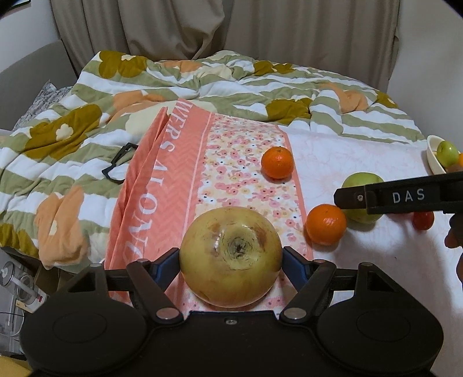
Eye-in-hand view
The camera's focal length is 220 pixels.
would the big yellow-brown apple seen at column 230, row 248 be more than 31mm across
1. Yes
2. No
1
Depth estimate for the coral flowered towel seen at column 196, row 161, please.
1. 499mm
2. 248mm
3. 123mm
4. 1004mm
2
Determine the distance from the coral flowered towel seen at column 196, row 161 to the big yellow-brown apple seen at column 230, row 248.
1. 72mm
2. 34mm
3. 154mm
4. 327mm
3
